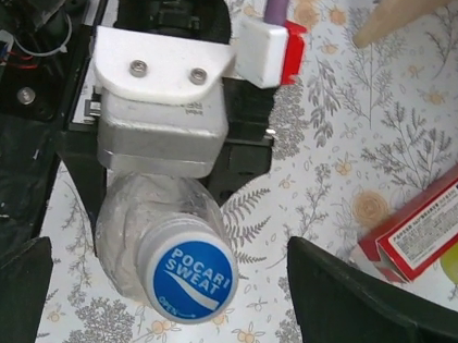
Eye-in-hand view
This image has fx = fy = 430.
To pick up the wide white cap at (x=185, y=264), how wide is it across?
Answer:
Somewhere near 1.1 inches.
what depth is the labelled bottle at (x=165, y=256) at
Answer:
Roughly 5.0 inches from the viewpoint.
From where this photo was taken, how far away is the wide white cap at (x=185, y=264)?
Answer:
Somewhere near 5.0 inches.
